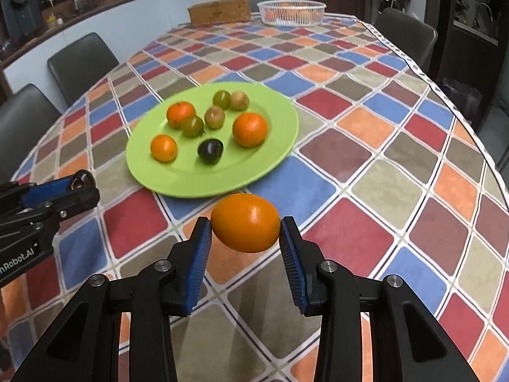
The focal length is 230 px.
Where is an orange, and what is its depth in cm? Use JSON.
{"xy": [246, 222], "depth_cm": 10.8}
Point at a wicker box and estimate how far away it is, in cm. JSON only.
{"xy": [226, 11], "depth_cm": 78.3}
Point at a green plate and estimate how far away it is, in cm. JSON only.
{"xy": [186, 177], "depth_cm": 23.0}
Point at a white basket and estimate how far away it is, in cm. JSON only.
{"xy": [275, 13], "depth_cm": 67.7}
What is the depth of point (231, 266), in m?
0.17
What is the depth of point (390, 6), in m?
1.30
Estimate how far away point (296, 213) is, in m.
0.20
